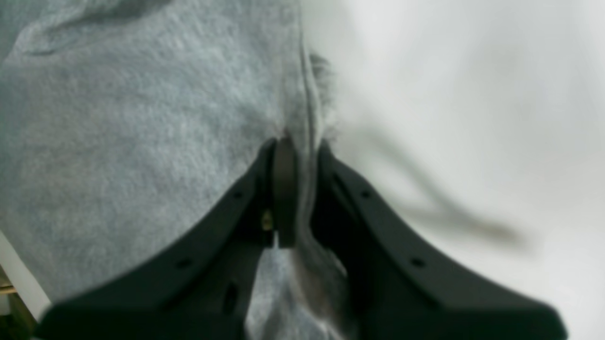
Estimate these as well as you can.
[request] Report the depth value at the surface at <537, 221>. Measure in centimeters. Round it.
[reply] 12 centimeters.
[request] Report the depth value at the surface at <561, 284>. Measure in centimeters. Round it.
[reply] 11 centimeters.
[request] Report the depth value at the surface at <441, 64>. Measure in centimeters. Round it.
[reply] 13 centimeters.
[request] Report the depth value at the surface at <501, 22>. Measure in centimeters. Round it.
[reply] 12 centimeters.
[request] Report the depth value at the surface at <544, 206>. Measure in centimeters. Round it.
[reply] 12 centimeters.
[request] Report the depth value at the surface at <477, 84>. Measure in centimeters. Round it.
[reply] 12 centimeters.
